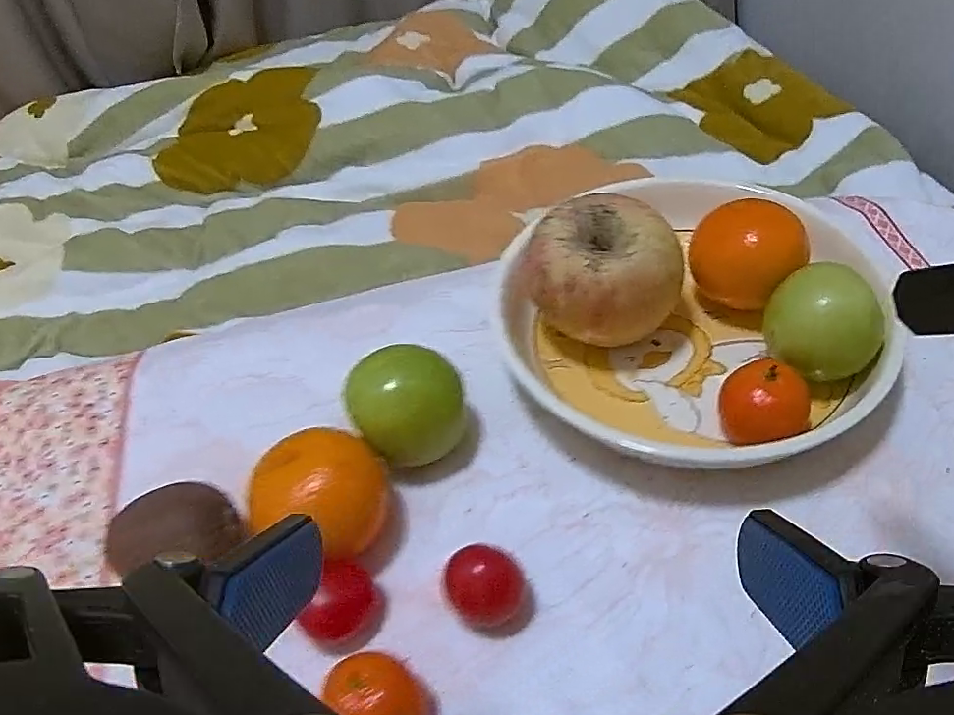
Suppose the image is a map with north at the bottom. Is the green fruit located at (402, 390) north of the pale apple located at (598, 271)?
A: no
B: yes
B
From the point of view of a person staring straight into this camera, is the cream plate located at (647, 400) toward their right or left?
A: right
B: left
B
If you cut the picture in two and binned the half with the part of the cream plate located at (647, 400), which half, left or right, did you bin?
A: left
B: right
B
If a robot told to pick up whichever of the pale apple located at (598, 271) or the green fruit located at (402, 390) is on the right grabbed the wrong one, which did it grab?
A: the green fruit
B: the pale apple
A
